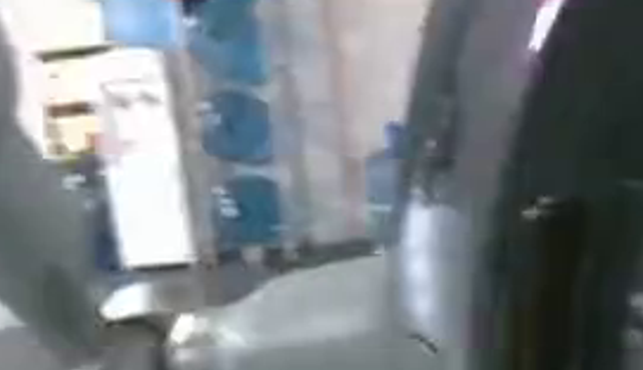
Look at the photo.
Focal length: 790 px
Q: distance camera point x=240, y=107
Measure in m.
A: 3.09
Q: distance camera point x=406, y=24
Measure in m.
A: 3.19
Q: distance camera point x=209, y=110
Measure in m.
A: 3.10
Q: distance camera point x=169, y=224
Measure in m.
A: 3.11
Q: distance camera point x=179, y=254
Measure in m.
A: 3.12
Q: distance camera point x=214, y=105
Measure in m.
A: 3.10
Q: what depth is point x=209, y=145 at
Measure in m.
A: 3.11
